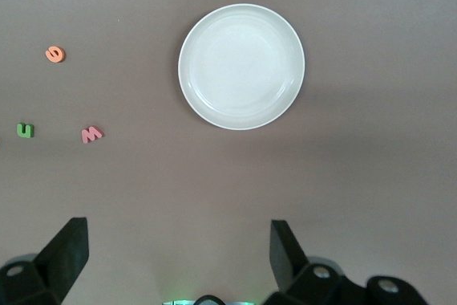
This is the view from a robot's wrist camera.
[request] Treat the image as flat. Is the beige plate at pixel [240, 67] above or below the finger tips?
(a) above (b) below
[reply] a
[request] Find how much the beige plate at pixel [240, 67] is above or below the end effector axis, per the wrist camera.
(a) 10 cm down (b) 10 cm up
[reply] b
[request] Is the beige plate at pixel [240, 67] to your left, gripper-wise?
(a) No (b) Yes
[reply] a
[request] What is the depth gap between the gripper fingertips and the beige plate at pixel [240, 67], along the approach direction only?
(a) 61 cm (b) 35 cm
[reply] b
